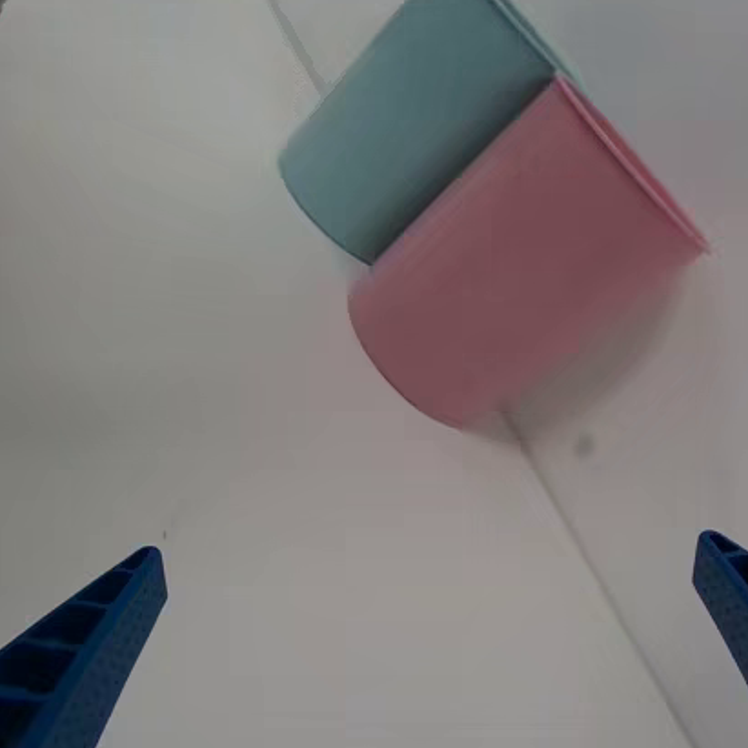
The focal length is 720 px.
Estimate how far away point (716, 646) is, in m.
0.522
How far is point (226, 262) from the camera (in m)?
0.464
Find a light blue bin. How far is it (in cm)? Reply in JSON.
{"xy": [455, 64], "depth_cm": 52.0}
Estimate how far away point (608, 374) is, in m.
0.588
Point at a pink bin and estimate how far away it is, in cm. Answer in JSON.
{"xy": [559, 221], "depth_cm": 45.0}
